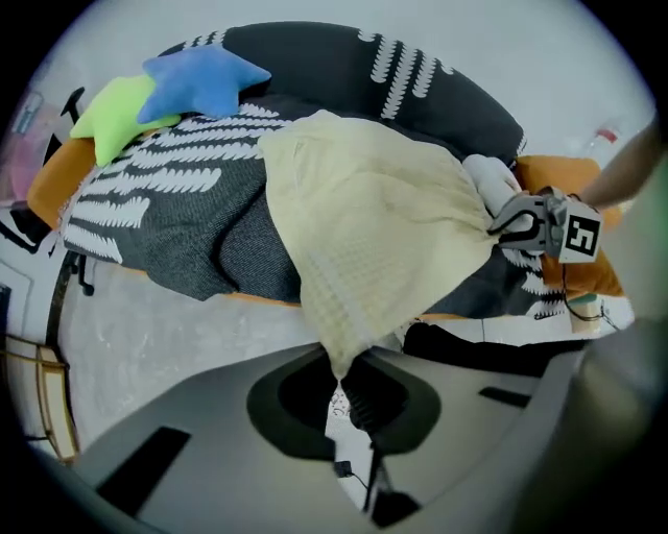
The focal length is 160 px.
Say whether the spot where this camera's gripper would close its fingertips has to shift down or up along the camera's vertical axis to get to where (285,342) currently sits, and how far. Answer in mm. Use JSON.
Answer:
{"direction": "down", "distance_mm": 183}

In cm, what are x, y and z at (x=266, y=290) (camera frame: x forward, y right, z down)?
(17.2, -8.1, 2.6)

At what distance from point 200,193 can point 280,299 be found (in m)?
0.182

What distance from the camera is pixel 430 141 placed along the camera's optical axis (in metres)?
0.374

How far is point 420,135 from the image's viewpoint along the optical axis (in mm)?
380

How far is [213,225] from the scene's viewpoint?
155 mm

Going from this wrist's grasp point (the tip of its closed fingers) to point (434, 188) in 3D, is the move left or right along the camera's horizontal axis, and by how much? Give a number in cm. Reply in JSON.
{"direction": "right", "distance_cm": 15.1}

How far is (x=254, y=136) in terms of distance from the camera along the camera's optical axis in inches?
8.54

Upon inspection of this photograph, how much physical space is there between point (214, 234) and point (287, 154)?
13.5cm

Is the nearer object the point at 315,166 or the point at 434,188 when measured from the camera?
the point at 315,166

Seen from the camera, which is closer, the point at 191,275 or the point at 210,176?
the point at 191,275

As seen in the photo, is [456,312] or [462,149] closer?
[456,312]

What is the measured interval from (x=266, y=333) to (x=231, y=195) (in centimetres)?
42.9

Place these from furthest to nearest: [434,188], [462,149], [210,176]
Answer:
[462,149]
[434,188]
[210,176]

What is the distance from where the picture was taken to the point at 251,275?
0.537 ft

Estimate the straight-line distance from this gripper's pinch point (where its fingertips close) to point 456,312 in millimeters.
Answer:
222

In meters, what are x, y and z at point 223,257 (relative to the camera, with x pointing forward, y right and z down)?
(0.154, -0.126, -0.012)

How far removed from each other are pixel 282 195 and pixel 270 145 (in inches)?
3.88

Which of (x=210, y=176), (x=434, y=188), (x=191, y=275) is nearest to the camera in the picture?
(x=191, y=275)

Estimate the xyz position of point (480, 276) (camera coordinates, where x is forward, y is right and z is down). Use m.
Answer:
(0.211, 0.241, 0.015)

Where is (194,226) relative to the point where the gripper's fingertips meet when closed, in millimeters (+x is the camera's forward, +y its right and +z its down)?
(39, -179, -103)

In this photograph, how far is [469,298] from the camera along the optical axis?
0.209 m

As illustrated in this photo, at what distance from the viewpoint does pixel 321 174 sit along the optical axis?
17.5 cm

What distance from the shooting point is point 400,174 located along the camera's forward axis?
8.07 inches

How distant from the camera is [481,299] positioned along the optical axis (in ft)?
0.687

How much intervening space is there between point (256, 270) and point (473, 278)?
1.019 feet

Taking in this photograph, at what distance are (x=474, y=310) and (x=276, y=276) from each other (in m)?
0.314
